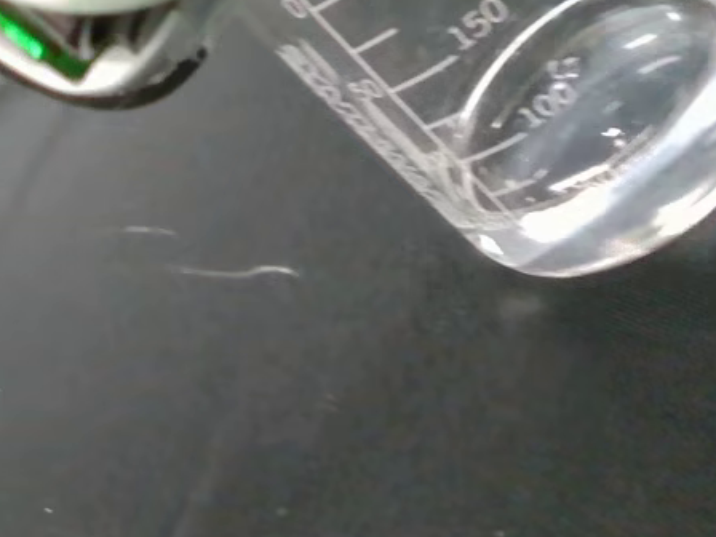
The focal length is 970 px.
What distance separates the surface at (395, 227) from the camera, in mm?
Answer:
231 millimetres from the camera.
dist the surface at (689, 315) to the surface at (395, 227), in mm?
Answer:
Somewhere around 85 millimetres.
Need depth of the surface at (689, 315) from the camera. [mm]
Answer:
It's 160 millimetres away.
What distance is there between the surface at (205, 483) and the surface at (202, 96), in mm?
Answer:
I'd say 188 millimetres.
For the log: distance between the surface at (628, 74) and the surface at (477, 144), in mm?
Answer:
About 25 millimetres, straight-line.
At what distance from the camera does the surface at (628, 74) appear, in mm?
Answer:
Maybe 157 millimetres.
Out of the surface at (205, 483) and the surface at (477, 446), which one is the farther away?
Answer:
The surface at (205, 483) is further.
